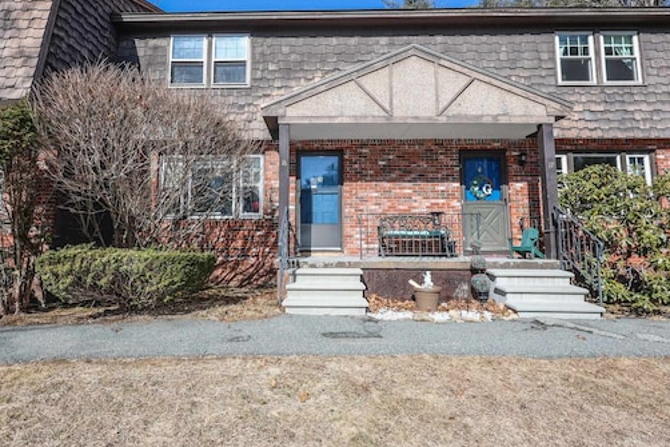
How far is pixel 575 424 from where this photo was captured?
2.93m

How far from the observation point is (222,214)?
8.30 m

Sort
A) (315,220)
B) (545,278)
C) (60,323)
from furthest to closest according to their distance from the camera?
(315,220) → (545,278) → (60,323)

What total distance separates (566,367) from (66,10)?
9.85 m

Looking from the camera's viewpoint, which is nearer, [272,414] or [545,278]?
[272,414]

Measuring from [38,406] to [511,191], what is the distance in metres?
8.75

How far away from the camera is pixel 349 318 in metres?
6.01

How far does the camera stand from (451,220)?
925cm

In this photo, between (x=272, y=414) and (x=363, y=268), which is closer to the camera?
(x=272, y=414)

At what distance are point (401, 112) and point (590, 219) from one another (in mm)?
3474

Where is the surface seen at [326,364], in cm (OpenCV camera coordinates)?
(-8, 124, 392)

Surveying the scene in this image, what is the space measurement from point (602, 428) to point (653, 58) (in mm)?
9696

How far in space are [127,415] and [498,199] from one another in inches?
327

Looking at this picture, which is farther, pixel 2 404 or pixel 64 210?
pixel 64 210

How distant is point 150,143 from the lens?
6.35 m

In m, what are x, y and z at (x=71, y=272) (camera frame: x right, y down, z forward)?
(-3.32, 0.62, 5.39)

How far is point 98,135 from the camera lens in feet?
19.7

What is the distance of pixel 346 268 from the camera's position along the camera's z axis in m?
7.09

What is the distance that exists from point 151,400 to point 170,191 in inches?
163

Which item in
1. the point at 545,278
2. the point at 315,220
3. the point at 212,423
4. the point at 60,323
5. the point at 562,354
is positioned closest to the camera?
the point at 212,423

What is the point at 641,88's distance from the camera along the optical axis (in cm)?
943

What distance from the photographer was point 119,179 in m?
6.10

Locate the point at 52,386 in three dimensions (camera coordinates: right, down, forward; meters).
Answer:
(-2.14, 1.23, 3.28)
